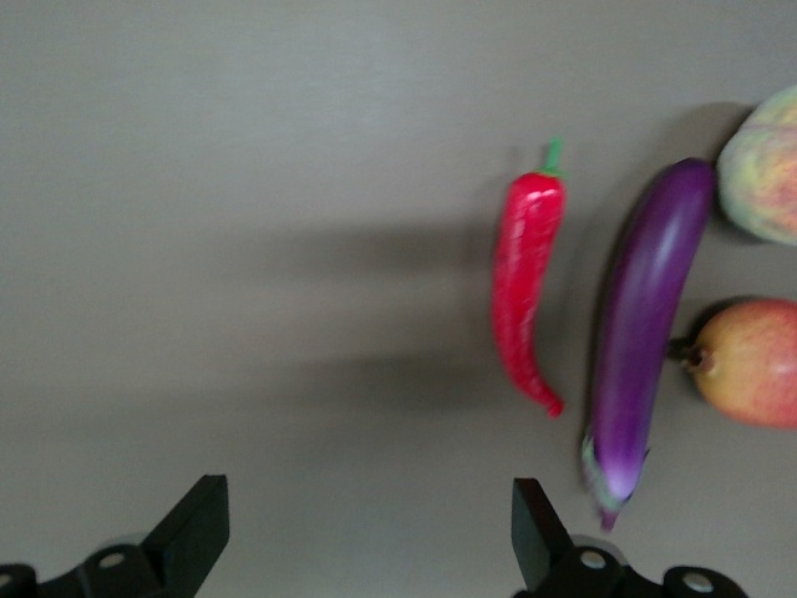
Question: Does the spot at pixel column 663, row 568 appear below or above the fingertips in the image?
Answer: In the image, the spot at pixel column 663, row 568 is below the fingertips.

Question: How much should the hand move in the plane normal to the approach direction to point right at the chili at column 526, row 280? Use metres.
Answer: You'd move 0.082 m to the right and 0.065 m up.

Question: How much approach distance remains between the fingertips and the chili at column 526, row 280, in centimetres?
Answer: About 12.2 cm, forward only.

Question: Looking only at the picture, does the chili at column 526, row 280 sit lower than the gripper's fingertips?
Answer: No.

